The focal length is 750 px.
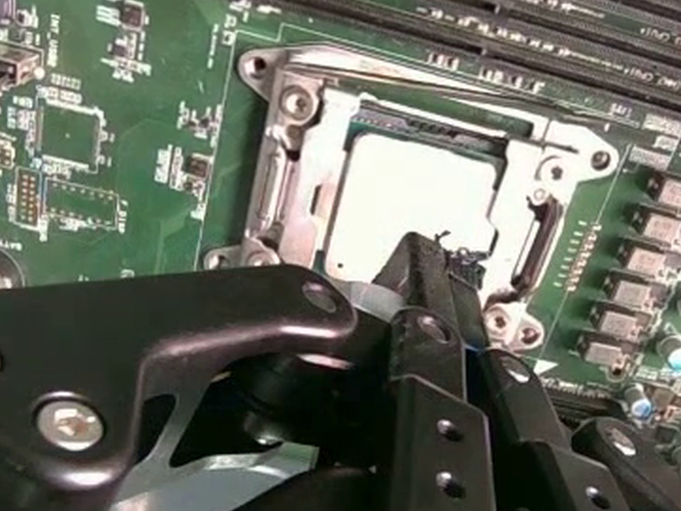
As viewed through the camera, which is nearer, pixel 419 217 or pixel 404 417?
pixel 404 417

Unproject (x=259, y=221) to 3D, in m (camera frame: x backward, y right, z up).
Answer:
(-0.204, -0.022, 0.009)

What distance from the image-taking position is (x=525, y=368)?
0.130m

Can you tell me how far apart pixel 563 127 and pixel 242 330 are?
0.418 ft

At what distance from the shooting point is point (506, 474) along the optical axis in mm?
102

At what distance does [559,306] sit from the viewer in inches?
8.60

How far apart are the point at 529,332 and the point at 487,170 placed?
5.6 cm

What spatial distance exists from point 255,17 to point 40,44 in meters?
0.055

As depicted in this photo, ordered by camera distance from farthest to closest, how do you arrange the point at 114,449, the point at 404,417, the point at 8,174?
the point at 8,174
the point at 404,417
the point at 114,449

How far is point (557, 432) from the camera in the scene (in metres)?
0.109

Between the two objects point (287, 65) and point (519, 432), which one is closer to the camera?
point (519, 432)

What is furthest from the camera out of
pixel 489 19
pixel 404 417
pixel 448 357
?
pixel 489 19

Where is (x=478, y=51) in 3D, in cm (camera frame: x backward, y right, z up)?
(-18.9, 3.4, 5.0)

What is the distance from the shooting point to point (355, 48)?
191mm

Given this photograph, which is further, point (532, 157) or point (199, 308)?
point (532, 157)

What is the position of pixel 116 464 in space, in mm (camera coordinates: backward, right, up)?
(-70, -21, -20)

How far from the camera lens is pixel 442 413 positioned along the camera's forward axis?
0.096 m

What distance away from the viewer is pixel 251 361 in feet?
0.351

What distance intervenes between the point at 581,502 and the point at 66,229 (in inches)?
6.67

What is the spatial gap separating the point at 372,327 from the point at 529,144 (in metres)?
0.091

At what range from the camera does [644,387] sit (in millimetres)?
228

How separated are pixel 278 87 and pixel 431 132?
0.133 ft

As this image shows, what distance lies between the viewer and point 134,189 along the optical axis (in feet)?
0.685
